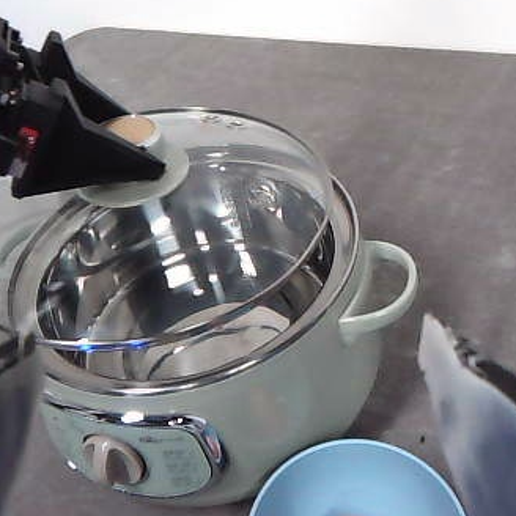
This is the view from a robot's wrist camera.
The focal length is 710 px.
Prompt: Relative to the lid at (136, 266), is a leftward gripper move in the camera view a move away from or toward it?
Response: toward

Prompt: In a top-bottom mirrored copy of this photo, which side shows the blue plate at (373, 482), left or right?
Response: right

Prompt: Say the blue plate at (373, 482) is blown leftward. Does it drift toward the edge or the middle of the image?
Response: the middle

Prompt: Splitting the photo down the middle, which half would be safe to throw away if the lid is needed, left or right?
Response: right

